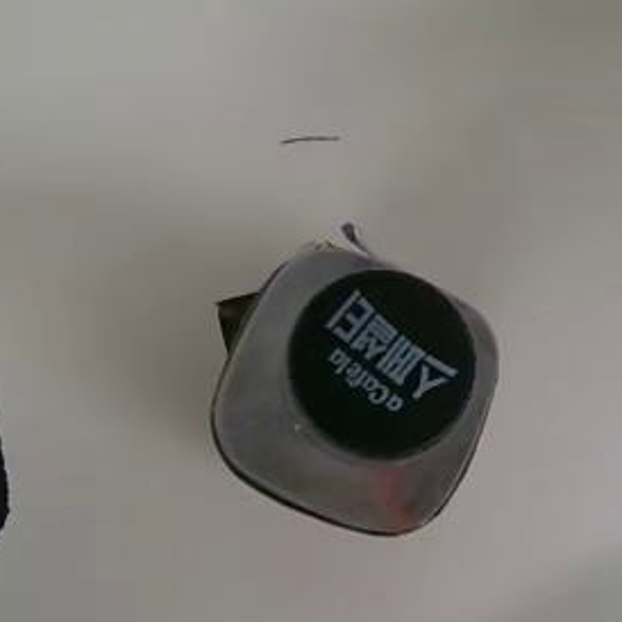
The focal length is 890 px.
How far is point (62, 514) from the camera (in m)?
0.32
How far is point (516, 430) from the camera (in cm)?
34.1
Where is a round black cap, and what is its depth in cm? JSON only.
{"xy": [382, 359], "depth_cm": 17.4}
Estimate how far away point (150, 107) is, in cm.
34.6
